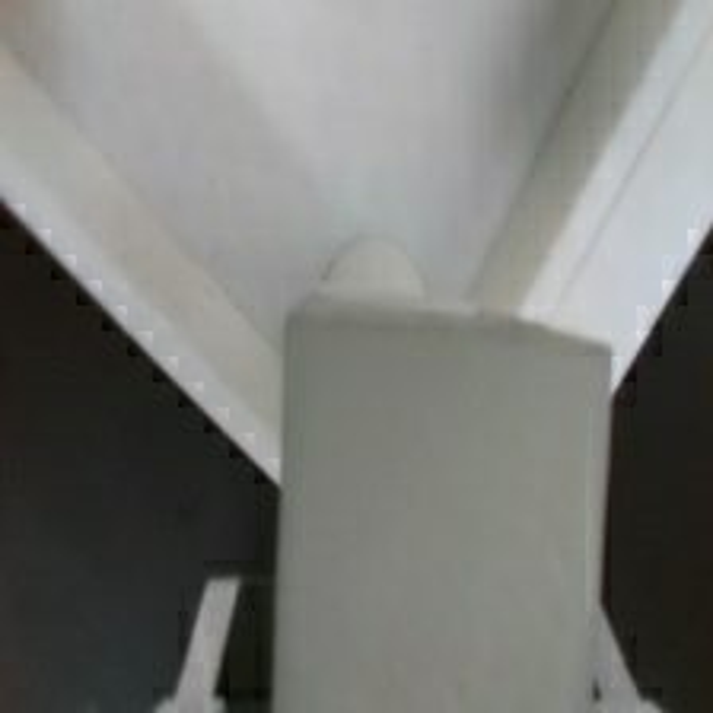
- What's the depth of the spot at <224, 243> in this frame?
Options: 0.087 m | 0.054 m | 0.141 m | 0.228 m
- 0.141 m
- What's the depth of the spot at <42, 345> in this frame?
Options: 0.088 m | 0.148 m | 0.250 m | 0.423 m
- 0.148 m
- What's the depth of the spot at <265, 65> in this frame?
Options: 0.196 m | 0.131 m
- 0.131 m
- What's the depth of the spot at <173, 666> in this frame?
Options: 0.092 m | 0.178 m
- 0.178 m
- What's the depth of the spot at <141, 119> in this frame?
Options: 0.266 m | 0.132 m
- 0.132 m
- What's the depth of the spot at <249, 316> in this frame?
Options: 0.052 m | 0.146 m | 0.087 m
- 0.146 m
